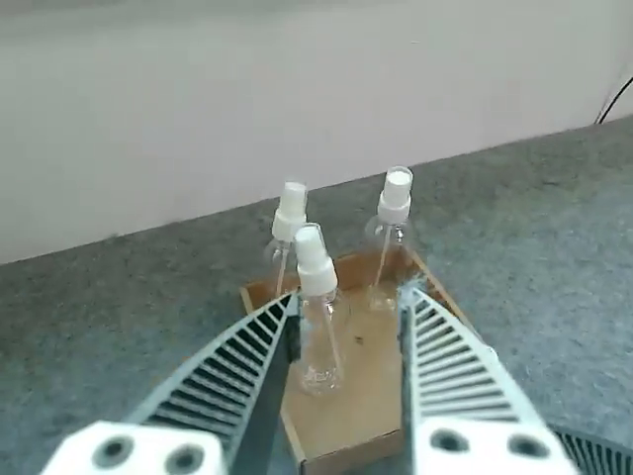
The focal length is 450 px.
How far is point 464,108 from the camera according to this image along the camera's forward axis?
551 mm

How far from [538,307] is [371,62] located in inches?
11.42

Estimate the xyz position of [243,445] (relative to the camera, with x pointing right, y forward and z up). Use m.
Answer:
(-0.014, 0.085, -0.039)

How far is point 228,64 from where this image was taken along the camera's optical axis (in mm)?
416

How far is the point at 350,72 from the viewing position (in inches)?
18.37

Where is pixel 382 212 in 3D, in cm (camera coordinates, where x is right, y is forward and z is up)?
(4.8, 32.1, 1.7)

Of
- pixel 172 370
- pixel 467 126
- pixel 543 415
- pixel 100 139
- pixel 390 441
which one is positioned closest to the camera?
pixel 390 441

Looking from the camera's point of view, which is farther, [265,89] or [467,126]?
[467,126]

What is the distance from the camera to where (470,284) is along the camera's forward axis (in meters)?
0.421

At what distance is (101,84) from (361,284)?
287 millimetres

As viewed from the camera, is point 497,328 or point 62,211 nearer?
point 497,328

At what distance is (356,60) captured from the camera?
0.461 m

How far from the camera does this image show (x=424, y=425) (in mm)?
78

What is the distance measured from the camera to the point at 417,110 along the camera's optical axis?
20.73 inches

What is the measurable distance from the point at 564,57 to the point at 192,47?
45.5cm

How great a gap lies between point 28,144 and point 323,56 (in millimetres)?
283

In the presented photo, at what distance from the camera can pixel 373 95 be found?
49.3 centimetres

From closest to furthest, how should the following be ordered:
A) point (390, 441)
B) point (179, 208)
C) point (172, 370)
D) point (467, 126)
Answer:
point (390, 441) < point (172, 370) < point (179, 208) < point (467, 126)

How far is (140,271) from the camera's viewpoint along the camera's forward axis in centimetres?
44.9

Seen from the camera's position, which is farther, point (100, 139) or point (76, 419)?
point (100, 139)

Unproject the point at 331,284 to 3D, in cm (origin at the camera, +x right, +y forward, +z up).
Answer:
(1.0, 26.5, -2.8)

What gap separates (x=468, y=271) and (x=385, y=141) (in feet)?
0.626

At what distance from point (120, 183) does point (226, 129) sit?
0.385 ft
